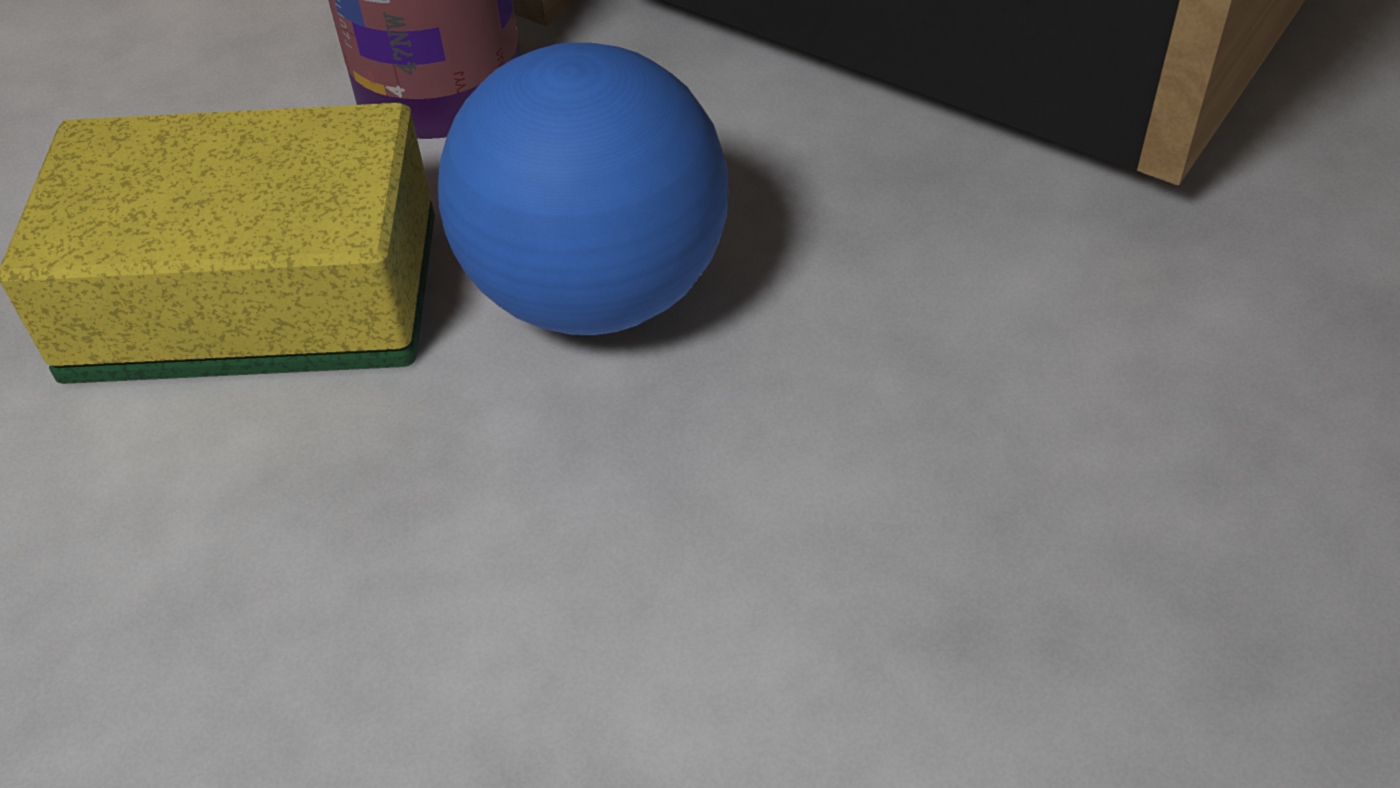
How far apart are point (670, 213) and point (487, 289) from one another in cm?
5.1

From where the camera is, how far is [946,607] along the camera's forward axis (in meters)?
0.318

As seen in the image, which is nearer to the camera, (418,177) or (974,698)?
(974,698)

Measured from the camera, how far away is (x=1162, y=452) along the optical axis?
34.4cm

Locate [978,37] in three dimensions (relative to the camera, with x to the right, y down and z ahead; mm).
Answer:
(77, -99, 396)

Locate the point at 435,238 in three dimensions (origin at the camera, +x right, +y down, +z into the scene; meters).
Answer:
(-0.075, -0.044, 0.404)

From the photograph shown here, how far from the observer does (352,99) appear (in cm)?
44.7

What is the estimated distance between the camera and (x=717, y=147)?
0.348m

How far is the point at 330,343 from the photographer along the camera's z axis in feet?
1.189

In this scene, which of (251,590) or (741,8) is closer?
(251,590)

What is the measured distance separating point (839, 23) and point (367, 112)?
14.1 cm

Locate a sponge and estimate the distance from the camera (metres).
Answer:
(225, 244), 0.345 metres

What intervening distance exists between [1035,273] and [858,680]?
0.135m

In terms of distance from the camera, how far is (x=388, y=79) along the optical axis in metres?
0.418

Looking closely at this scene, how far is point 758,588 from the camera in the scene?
0.323m

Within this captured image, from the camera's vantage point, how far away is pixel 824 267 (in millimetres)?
390

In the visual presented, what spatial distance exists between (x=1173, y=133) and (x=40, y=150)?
1.088 ft

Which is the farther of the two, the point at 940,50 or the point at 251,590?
the point at 940,50
